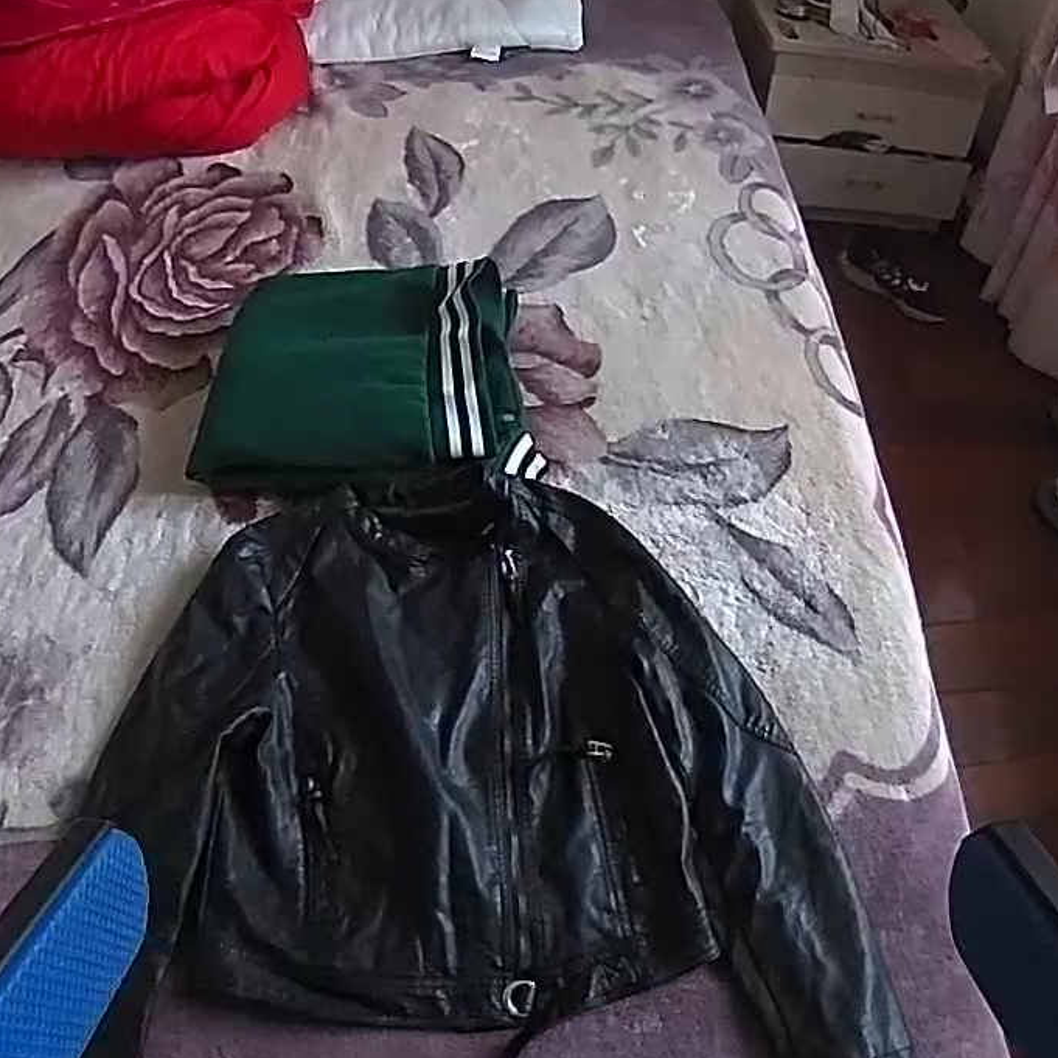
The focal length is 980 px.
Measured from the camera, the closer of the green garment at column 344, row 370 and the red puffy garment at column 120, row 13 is the green garment.
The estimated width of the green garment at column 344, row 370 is 30.1 centimetres.
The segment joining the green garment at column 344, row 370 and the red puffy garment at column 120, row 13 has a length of 70.7 centimetres.
